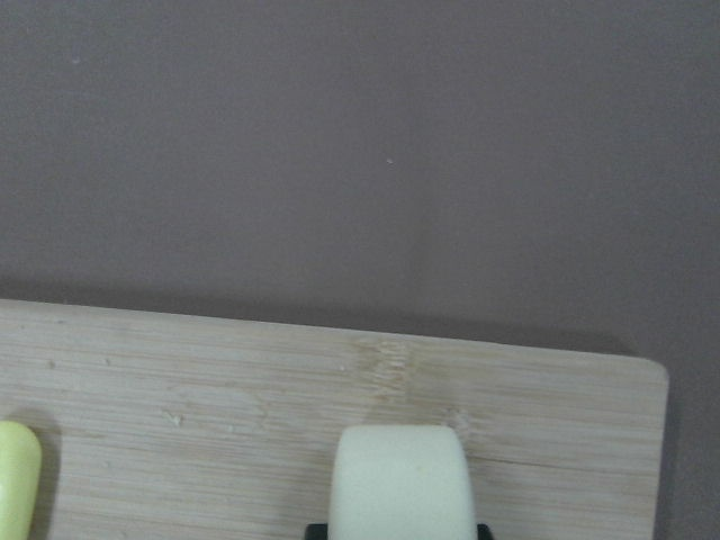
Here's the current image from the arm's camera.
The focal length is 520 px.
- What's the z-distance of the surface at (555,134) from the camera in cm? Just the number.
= 17.7
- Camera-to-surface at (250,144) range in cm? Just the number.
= 18.2
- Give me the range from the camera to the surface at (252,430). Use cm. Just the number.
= 16.5
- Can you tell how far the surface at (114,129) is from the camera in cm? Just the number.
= 18.4
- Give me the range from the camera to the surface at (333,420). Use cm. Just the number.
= 16.4
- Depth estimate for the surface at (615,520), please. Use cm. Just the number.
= 16.1
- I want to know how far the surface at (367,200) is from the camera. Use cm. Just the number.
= 18.0
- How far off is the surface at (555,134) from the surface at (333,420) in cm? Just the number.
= 11.9
